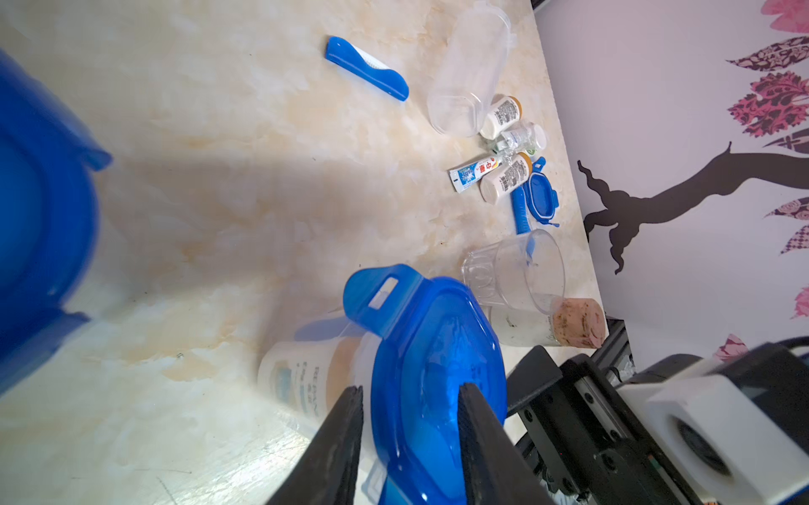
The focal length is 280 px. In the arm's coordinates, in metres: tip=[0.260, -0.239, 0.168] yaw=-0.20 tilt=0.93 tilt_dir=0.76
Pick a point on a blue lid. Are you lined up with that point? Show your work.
Blue lid: at (439, 348)
Where the gripper would land if lowered straight down: (399, 398)
Offset right in the image ≈ 0.025 m
Offset up in the image ≈ 0.013 m
Image right, in the arm's axes = (cos(yaw), sin(yaw)) = (cos(-0.20), sin(-0.20)) = (0.980, -0.199)
Image up, in the arm's axes = (-sin(yaw), cos(yaw)) = (0.199, 0.980)
Move = offset right × image right + offset up × image up = 0.025 × (0.980, -0.199) + 0.013 × (0.199, 0.980) = (0.027, 0.008) m
Goal = tip + move = (0.260, -0.239) + (0.027, 0.008) = (0.287, -0.231) m
Length of the move = √(0.027² + 0.008²) = 0.028 m
Lined up (within 0.02 m)? 0.028 ≥ 0.02, so no
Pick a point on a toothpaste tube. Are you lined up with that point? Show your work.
Toothpaste tube: at (470, 172)
Where the gripper would land if lowered straight down: (399, 398)
Offset right in the image ≈ 0.210 m
Offset up in the image ≈ 0.201 m
Image right, in the arm's axes = (cos(yaw), sin(yaw)) = (cos(-0.20), sin(-0.20)) = (0.980, -0.199)
Image up, in the arm's axes = (-sin(yaw), cos(yaw)) = (0.199, 0.980)
Move = offset right × image right + offset up × image up = 0.210 × (0.980, -0.199) + 0.201 × (0.199, 0.980) = (0.246, 0.155) m
Goal = tip + move = (0.260, -0.239) + (0.246, 0.155) = (0.506, -0.084) m
Length of the move = √(0.246² + 0.155²) = 0.291 m
Lined up (within 0.02 m)? 0.291 ≥ 0.02, so no
